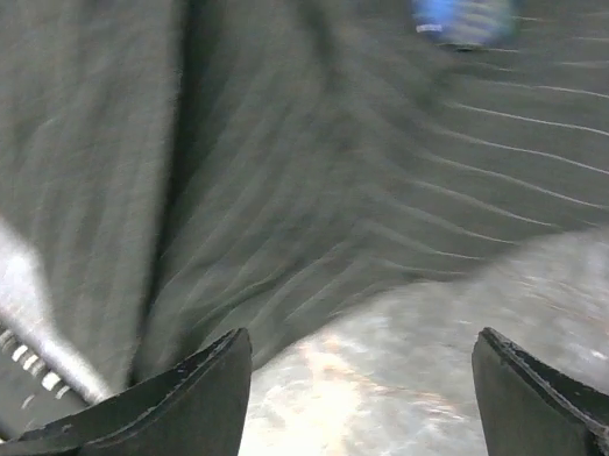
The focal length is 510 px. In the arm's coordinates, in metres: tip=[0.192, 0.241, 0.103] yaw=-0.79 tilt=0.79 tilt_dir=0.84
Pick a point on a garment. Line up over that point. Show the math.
Garment: at (250, 162)
Going straight down, the gripper lands at: (374, 295)
Offset right in the picture ≈ -0.060 m
Offset up in the picture ≈ 0.063 m
Picture right, in the arm's axes = (cos(yaw), sin(yaw)) = (cos(-0.79), sin(-0.79)) = (0.704, -0.710)
Picture up, in the arm's axes = (-sin(yaw), cos(yaw)) = (0.710, 0.704)
Move = offset right * picture right + offset up * picture up = -0.060 * (0.704, -0.710) + 0.063 * (0.710, 0.704) = (0.002, 0.087) m
New position = tip + move = (0.192, 0.241) + (0.002, 0.087) = (0.194, 0.328) m
Distance to move = sqrt(0.002^2 + 0.087^2) = 0.087 m
Lined up before moving (within 0.02 m)? 0.087 >= 0.02, so no
